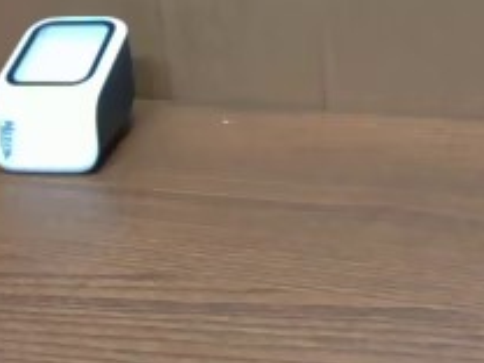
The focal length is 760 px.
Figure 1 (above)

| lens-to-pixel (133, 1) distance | 67.5 centimetres |
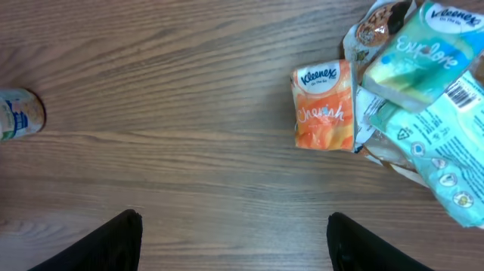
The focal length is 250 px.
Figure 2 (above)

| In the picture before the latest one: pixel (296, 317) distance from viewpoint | 41.1 centimetres |
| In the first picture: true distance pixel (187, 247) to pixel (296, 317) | 9.9 centimetres |
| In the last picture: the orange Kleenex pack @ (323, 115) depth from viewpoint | 21.0 centimetres |
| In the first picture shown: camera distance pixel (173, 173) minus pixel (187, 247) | 9.5 centimetres |
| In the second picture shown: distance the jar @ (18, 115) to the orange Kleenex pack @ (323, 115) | 37.1 centimetres |
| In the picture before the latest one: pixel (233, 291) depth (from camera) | 43.6 centimetres |
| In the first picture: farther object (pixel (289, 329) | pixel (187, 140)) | pixel (187, 140) |
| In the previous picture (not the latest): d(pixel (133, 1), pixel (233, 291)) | 34.0 centimetres |
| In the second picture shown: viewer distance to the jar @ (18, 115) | 31.3 centimetres |
